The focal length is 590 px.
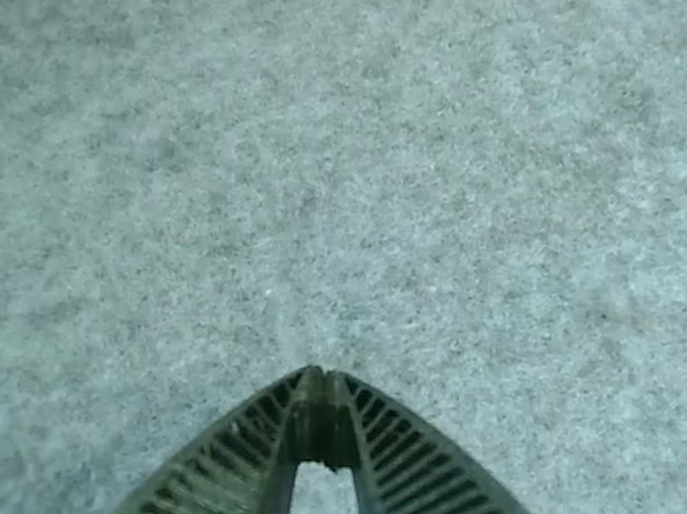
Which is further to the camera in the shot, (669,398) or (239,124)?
(239,124)

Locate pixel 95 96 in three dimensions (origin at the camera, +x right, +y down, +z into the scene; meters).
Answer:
(-0.080, -0.052, 0.198)

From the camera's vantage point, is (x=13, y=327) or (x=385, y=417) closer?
(x=385, y=417)

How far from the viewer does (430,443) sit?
3.88 inches

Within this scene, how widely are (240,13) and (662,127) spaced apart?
149 millimetres

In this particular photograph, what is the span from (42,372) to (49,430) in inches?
0.63

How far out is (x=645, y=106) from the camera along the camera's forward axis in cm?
19.9

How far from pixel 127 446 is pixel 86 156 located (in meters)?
0.090

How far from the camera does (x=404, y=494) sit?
0.293 feet

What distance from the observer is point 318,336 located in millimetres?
170

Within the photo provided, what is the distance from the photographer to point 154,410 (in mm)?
163

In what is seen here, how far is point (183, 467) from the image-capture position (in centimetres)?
9.3

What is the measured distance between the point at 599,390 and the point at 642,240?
0.050 metres

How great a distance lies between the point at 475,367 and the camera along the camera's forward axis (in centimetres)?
16.7

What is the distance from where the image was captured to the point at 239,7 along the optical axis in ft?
0.696

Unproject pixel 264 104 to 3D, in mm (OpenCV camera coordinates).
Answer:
(-26, -50, 198)

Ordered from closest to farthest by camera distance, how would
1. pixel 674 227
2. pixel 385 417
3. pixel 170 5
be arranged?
pixel 385 417
pixel 674 227
pixel 170 5

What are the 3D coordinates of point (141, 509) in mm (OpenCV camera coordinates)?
(-28, 36, 85)

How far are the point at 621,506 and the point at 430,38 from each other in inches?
6.22

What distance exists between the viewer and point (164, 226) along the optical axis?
7.17 inches

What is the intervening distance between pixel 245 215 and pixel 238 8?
0.080m

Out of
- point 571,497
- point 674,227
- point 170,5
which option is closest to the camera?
point 571,497
